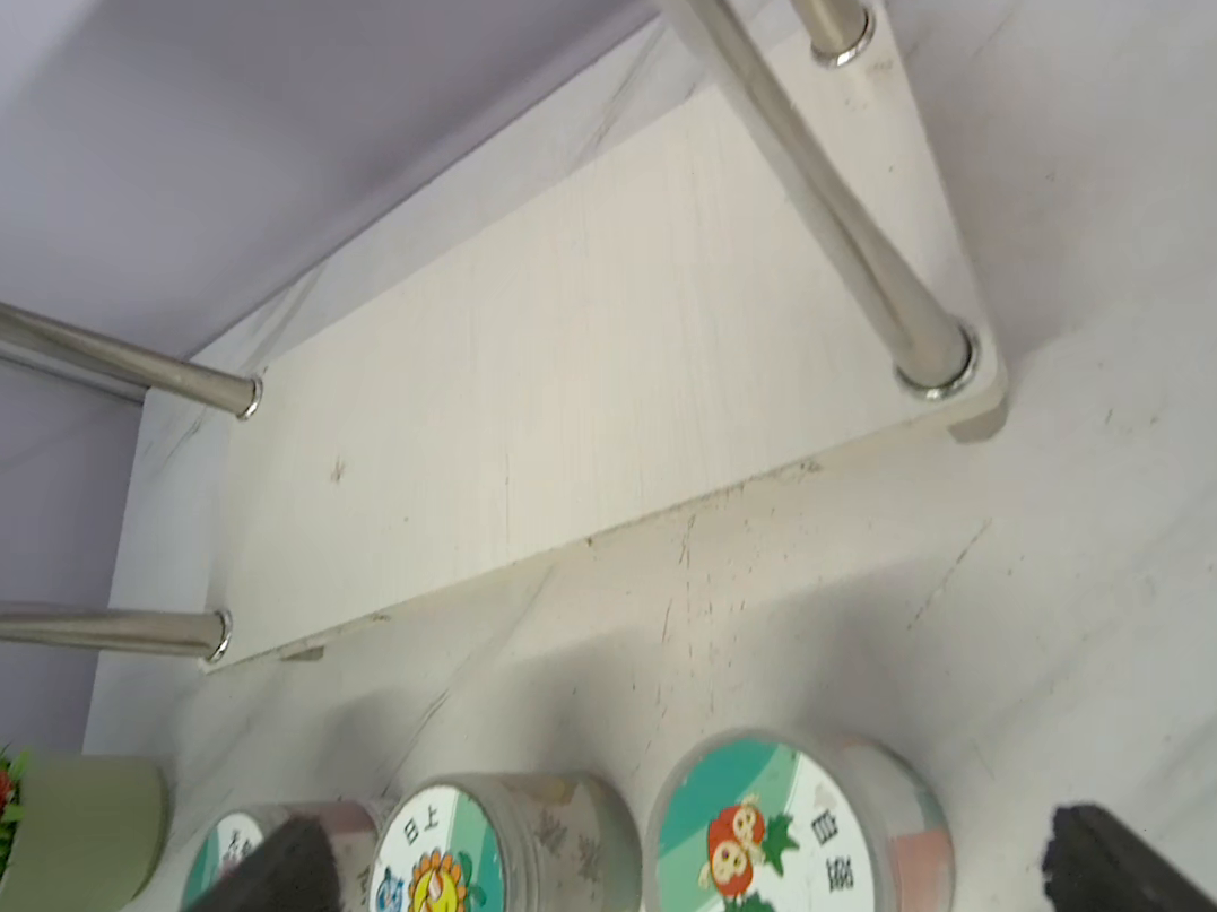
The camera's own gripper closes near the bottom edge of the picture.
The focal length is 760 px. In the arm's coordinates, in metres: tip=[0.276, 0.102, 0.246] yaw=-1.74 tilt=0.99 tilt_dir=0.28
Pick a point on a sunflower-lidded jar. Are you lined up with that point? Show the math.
Sunflower-lidded jar: at (506, 861)
Where the gripper would land if lowered vertically: (1049, 791)
Gap right in the image ~ -0.179 m
Gap up in the image ~ -0.025 m
Image right, in the arm's axes = (cos(yaw), sin(yaw)) = (cos(-1.74), sin(-1.74)) = (-0.168, -0.986)
Image up, in the arm's axes = (-sin(yaw), cos(yaw)) = (0.986, -0.168)
Move = gap right * image right + gap up * image up = -0.179 * (-0.168, -0.986) + (-0.025) * (0.986, -0.168) = (0.005, 0.181) m
Goal = tip + move = (0.276, 0.102) + (0.005, 0.181) = (0.281, 0.283) m
Distance to move = sqrt(0.005**2 + 0.181**2) = 0.181 m
Lined up (within 0.02 m)? 0.181 >= 0.02, so no
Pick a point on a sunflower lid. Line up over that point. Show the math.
Sunflower lid: at (439, 861)
Where the gripper would land if lowered vertically: (1049, 791)
Gap right in the image ~ -0.216 m
Gap up in the image ~ -0.027 m
Image right, in the arm's axes = (cos(yaw), sin(yaw)) = (cos(-1.74), sin(-1.74)) = (-0.168, -0.986)
Image up, in the arm's axes = (-sin(yaw), cos(yaw)) = (0.986, -0.168)
Move = gap right * image right + gap up * image up = -0.216 * (-0.168, -0.986) + (-0.027) * (0.986, -0.168) = (0.010, 0.218) m
Goal = tip + move = (0.276, 0.102) + (0.010, 0.218) = (0.286, 0.320) m
Distance to move = sqrt(0.010**2 + 0.218**2) = 0.218 m
Lined up before moving (within 0.02 m)? 0.218 >= 0.02, so no
